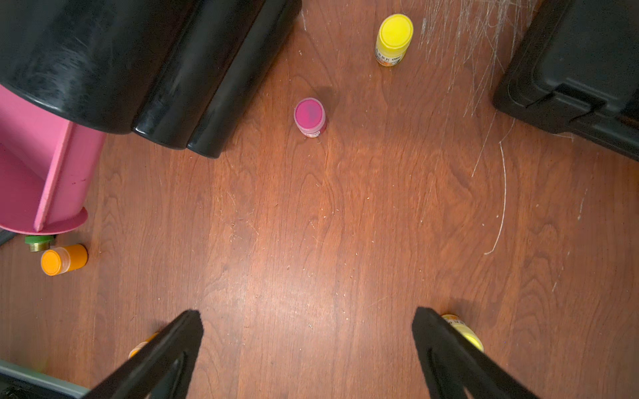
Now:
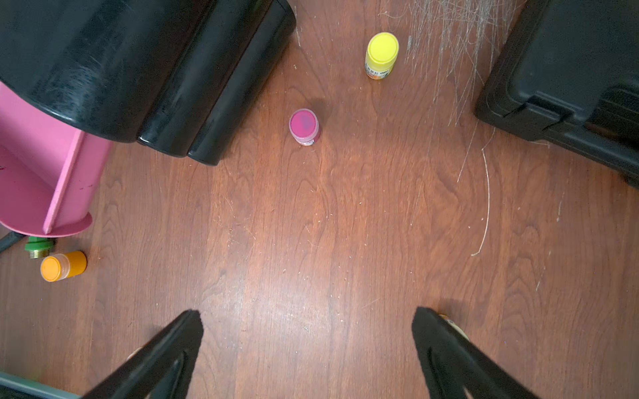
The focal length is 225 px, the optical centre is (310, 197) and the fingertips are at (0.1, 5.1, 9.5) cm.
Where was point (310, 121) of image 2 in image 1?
[316, 111]
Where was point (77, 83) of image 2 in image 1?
[61, 68]
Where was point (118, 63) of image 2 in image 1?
[107, 46]
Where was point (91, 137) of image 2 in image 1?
[81, 128]
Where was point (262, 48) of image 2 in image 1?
[265, 33]
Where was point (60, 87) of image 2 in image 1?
[42, 72]
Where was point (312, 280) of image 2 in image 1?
[317, 277]
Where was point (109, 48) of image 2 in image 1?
[97, 28]
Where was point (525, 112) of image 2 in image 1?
[551, 101]
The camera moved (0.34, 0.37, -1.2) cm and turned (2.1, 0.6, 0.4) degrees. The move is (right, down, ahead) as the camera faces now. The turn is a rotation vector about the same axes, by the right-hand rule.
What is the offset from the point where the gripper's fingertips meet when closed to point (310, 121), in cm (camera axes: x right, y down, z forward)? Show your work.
Same point in image 1: (316, 111)
Lens distortion: small
With the camera's turn undone = (316, 111) rotated by (-2.1, -0.6, -0.4) degrees = (313, 120)
Parallax in x = 313 - 310 = 3 px, too small to triangulate
Estimated depth ~ 25.1 cm
Right of the camera ~ 0.0 cm
Down from the camera ~ -7.9 cm
From the fingertips = (right, down, depth) - fingertips = (0.0, -7.9, 25.1) - (0.1, 5.1, 9.5) = (-0.1, -13.0, 15.6) cm
If I closed now, would that point be between the fingertips? no
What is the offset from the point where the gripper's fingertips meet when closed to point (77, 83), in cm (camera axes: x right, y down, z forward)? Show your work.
Same point in image 1: (61, 68)
Lens distortion: small
With the camera's turn undone = (61, 68) rotated by (-2.1, -0.6, -0.4) degrees = (60, 79)
Parallax in x = 60 - 77 = -17 px
Pixels from centre = 60 - 310 = -250 px
Depth = (focal length * move right - pixels from centre * move ahead) / parallax = (225 * 0.34 - (-250) * (-1.2)) / (-17) = (76.5 - 300) / (-17) = -223.5 / (-17) = 13.1 cm
Right of the camera ~ -13.7 cm
Down from the camera ~ -6.3 cm
From the fingertips = (right, down, depth) - fingertips = (-13.7, -6.3, 13.1) - (0.1, 5.1, 9.5) = (-13.8, -11.4, 3.6) cm
If I closed now, would that point be between the fingertips? no
